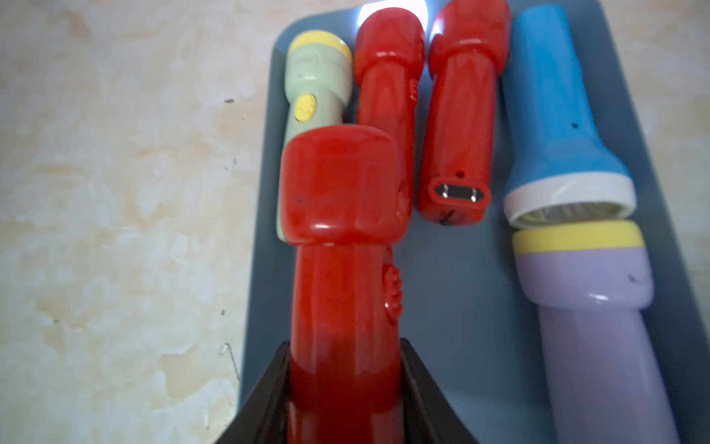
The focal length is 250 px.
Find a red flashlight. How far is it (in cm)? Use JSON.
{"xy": [472, 23], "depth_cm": 14.2}
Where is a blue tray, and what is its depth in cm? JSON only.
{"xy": [469, 318], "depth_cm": 14.4}
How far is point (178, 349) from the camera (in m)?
0.170
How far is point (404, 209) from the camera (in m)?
0.081
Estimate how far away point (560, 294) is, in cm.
10.8
